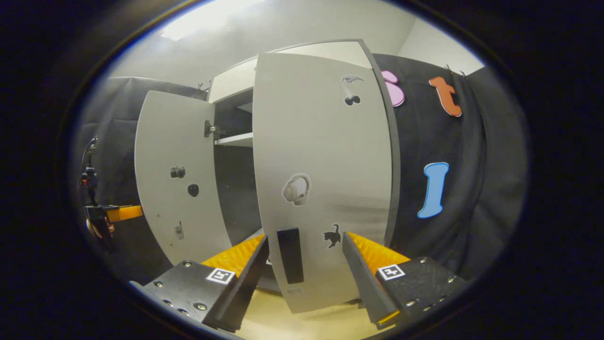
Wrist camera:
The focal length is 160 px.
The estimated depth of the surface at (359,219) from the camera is 10.2 inches.
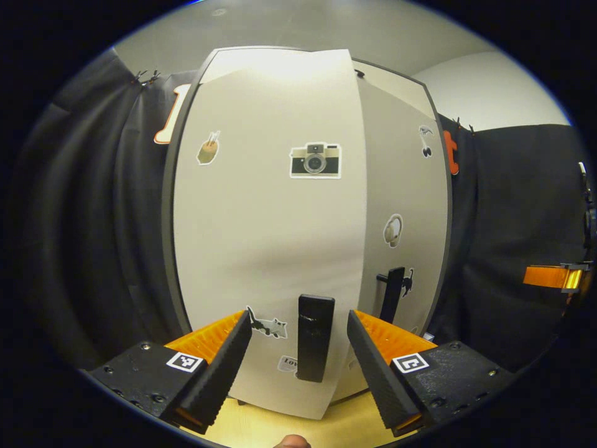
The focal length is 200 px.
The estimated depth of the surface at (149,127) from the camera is 19.7 inches.
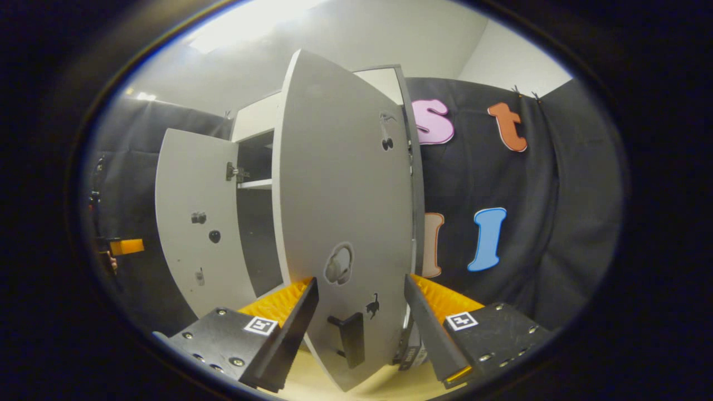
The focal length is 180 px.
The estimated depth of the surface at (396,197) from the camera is 10.8 inches.
